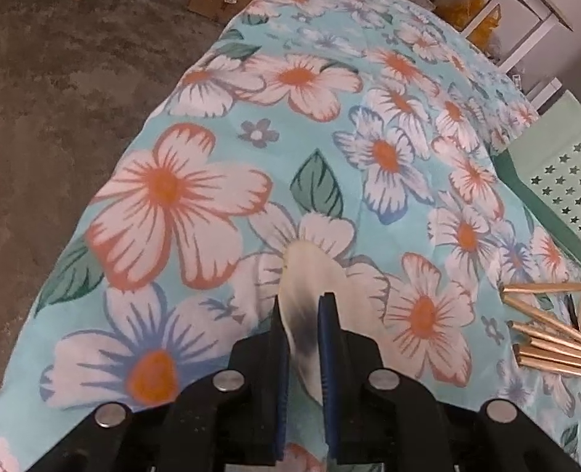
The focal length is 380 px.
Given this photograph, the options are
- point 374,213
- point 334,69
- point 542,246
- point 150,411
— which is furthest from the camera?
point 542,246

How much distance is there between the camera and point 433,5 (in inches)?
49.32

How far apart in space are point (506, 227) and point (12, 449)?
0.955 feet

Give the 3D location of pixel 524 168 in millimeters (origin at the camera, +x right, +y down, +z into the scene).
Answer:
(196, -55, 271)

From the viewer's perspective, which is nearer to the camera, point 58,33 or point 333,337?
point 333,337

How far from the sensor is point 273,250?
134 mm

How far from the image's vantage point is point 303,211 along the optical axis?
0.150 meters

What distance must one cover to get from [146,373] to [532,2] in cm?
111.8

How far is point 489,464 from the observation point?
0.054m

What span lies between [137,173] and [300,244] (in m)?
0.067

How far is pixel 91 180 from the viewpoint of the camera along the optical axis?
65.4 cm

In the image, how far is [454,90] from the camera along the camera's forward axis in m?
0.315

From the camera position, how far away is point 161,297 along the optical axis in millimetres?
110

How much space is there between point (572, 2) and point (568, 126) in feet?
7.430

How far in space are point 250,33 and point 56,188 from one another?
21.98 inches

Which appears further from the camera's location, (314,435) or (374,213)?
(374,213)

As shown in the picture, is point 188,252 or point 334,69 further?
point 334,69

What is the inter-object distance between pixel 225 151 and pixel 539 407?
8.40 inches

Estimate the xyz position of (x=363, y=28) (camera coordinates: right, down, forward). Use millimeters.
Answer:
(64, -185, 297)

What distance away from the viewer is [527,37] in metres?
0.785

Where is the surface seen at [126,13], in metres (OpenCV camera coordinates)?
(-0.509, -0.673, 0.937)

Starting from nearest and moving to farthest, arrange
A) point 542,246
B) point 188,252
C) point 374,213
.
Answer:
point 188,252 < point 374,213 < point 542,246

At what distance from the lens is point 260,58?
20.0 centimetres
